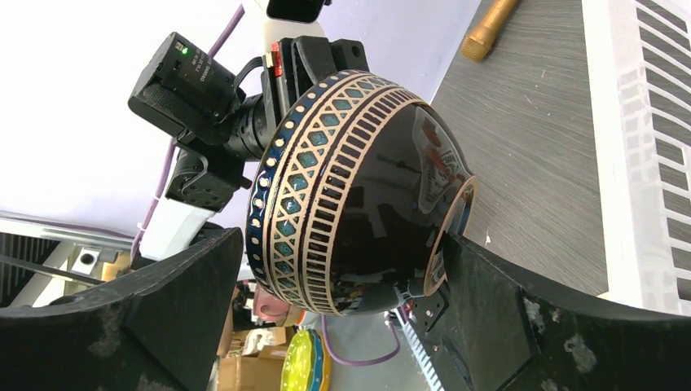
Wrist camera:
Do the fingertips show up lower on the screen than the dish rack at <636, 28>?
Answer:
Yes
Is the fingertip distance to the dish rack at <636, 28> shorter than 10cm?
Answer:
No
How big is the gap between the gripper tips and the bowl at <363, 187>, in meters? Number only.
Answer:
0.040
